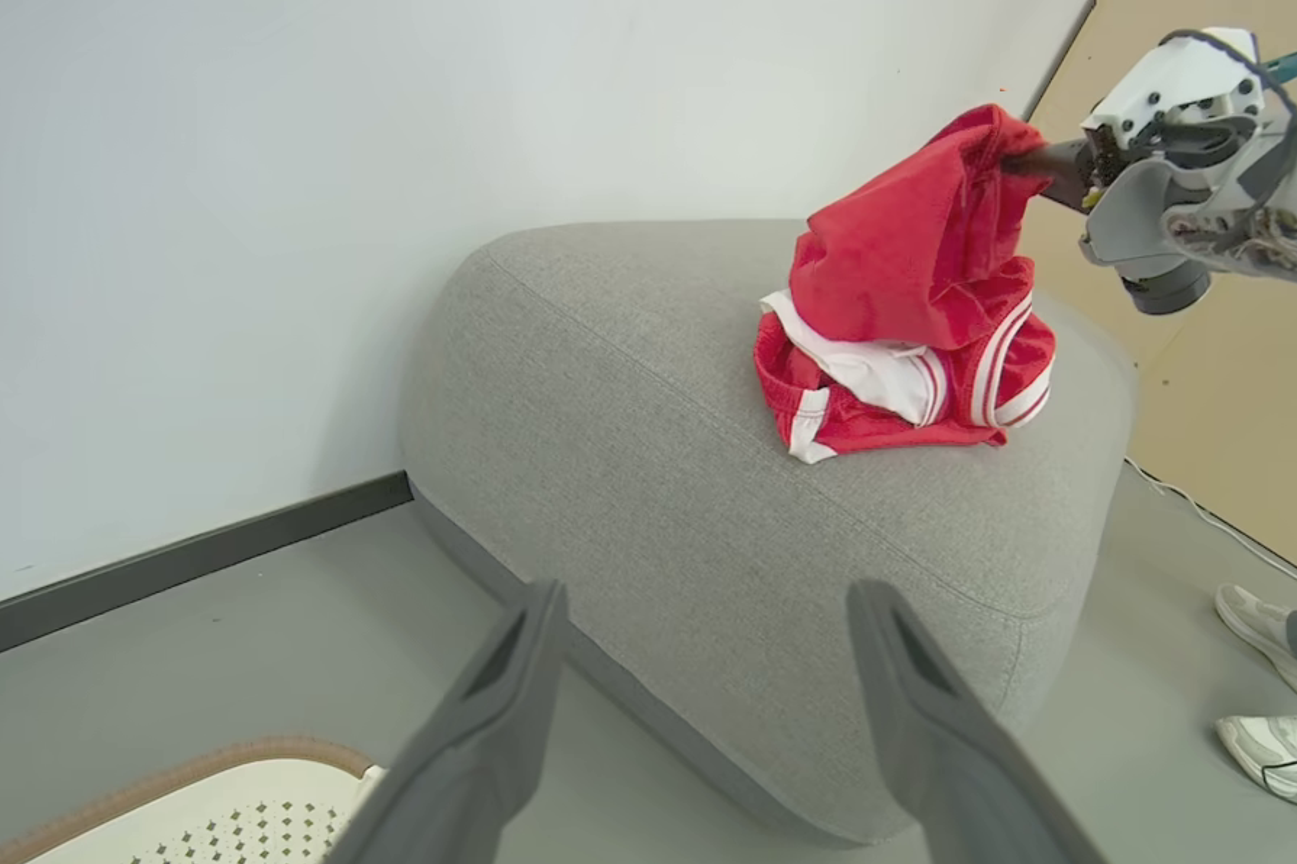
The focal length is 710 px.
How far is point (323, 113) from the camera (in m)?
0.444
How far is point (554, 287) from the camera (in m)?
0.522
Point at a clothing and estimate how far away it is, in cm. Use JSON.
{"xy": [905, 348], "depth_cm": 46.7}
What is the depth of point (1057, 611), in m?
0.451
